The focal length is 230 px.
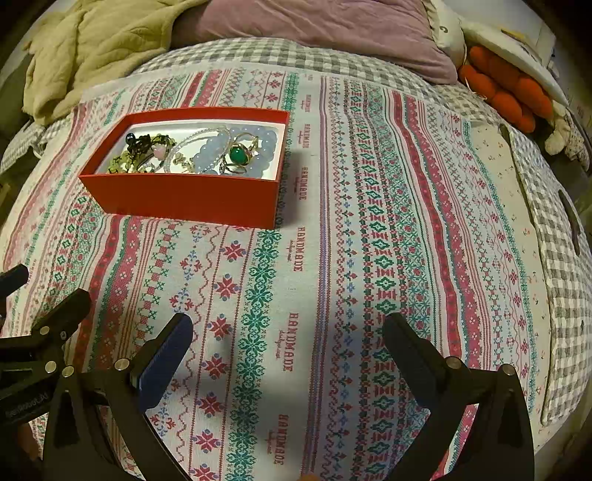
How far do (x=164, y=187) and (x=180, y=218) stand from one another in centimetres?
4.0

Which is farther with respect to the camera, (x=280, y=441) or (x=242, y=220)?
(x=242, y=220)

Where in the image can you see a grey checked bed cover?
[562, 296]

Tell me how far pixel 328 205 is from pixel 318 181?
0.107 ft

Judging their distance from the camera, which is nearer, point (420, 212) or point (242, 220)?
point (242, 220)

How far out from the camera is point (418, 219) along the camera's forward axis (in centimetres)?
21.1

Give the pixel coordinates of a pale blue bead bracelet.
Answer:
(210, 155)

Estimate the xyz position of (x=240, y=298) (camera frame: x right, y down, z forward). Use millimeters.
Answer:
(-37, 36, 167)

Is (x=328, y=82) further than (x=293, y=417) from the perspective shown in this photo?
Yes

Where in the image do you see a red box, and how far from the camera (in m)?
(184,195), 0.162 m

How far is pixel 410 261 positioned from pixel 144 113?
0.32 m

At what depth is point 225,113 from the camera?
0.19m

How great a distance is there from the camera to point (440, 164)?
258 millimetres

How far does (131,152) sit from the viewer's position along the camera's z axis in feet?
0.54

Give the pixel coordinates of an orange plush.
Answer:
(507, 88)

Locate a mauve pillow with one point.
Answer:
[315, 26]

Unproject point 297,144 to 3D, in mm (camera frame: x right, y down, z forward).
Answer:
(9, -125, 248)

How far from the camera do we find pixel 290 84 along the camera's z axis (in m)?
0.28

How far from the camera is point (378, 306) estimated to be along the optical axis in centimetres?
16.8

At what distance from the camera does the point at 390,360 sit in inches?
5.91

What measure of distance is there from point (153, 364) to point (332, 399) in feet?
0.41

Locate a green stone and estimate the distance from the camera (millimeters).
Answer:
(239,154), 172 millimeters

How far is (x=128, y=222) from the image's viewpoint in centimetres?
18.3
